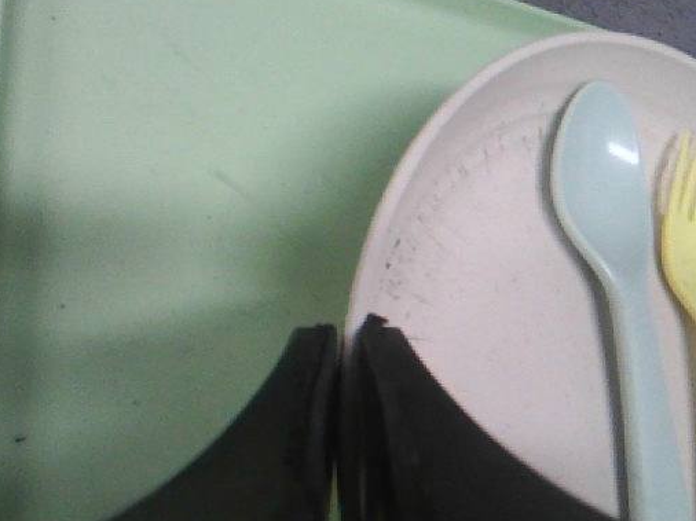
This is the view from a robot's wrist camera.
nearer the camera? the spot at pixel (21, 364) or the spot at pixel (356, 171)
spot at pixel (21, 364)

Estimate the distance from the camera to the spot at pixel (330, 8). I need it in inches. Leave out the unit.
9

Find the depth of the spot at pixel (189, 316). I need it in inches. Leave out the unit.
7

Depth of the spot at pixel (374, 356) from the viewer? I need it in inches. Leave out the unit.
4

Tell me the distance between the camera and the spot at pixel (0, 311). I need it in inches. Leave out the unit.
6

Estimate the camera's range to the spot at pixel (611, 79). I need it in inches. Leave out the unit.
7

